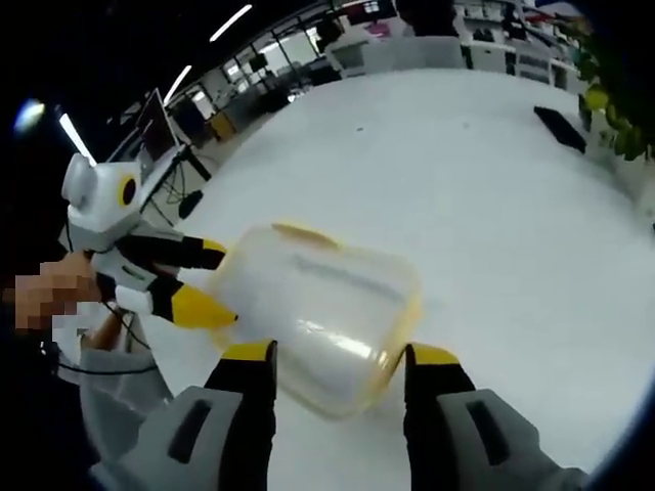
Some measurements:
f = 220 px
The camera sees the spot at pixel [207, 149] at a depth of 399.1 centimeters.
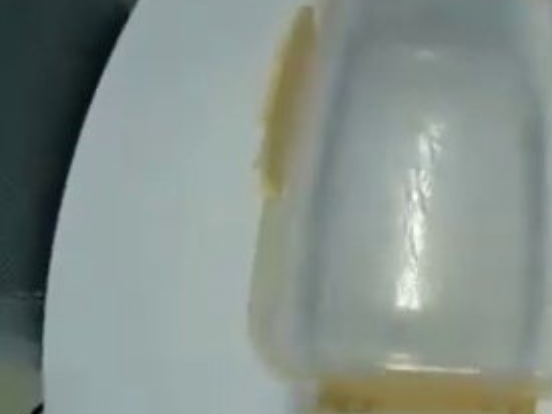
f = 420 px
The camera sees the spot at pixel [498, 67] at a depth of 20.0 centimeters.
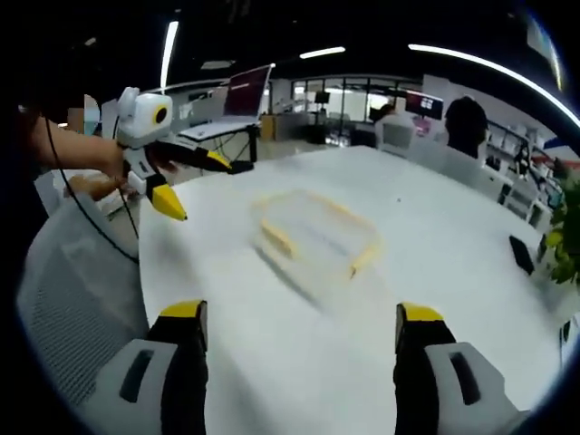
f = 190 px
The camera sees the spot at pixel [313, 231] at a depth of 34.3 centimeters.
